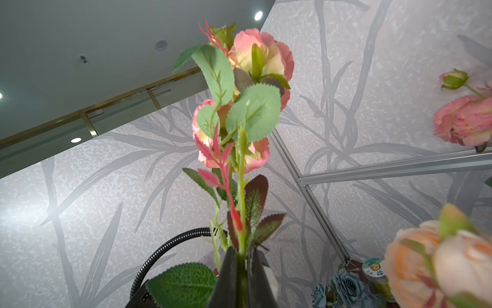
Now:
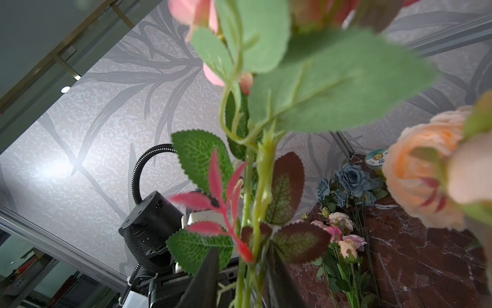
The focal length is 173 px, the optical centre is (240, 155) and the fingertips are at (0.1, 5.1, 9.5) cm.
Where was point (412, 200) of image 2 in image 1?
[415, 306]
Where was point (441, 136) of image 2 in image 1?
[431, 242]
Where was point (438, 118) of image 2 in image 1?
[425, 224]
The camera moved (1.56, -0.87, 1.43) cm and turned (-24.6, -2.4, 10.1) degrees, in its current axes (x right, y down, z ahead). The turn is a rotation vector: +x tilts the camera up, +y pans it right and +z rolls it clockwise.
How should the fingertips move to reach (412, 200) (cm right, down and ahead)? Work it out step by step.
Same point in image 1: (415, 306)
Lens distortion: small, but non-square pixels can throw off triangulation
Depth ≈ 11.9 cm
Right of the camera ≈ 11.9 cm
Down from the camera ≈ 2.9 cm
Offset = (right, down, depth) − fingertips = (11.9, 2.9, 11.9) − (0.1, 5.1, 9.5) = (11.8, -2.2, 2.4) cm
Between the fingers? no
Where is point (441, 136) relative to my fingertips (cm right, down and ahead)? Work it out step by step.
Same point in image 1: (431, 242)
Lens distortion: small
With the camera's turn undone = (431, 242) rotated by (24.6, 2.4, -10.1) degrees = (438, 130)
Disparity in y = 130 − 136 = -6 px, too small to triangulate
Depth ≈ 10.8 cm
Right of the camera = (x − centre x) × depth / focal length = (441 − 240) × 10.8 / 173 = 12.5 cm
Down from the camera = (y − centre y) × depth / focal length = (136 − 155) × 10.8 / 173 = -1.2 cm
Offset = (right, down, depth) − fingertips = (12.5, -1.2, 10.8) − (0.1, 5.1, 9.5) = (12.4, -6.3, 1.3) cm
Between the fingers? no
